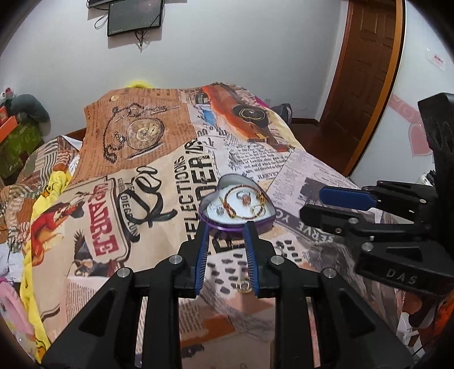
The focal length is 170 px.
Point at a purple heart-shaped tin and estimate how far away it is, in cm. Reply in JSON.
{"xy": [262, 224], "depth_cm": 21.4}
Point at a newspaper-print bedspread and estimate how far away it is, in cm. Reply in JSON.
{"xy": [147, 176], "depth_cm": 31.1}
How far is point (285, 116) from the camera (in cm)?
147.1
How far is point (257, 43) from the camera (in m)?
1.130
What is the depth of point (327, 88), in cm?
164.9
